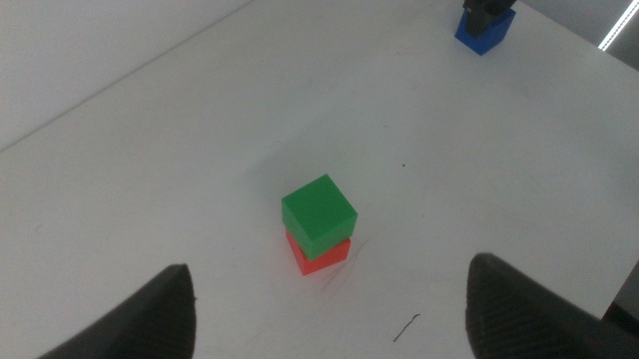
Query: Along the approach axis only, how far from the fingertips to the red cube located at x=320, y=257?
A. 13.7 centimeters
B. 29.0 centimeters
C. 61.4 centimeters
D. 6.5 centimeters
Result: B
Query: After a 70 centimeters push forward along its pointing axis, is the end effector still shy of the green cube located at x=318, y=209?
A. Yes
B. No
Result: B
